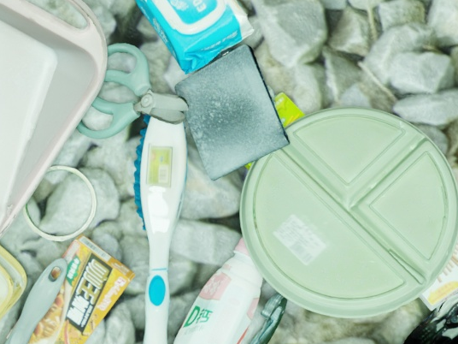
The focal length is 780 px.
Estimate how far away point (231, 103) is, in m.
0.839
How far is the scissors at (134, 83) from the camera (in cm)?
84.6
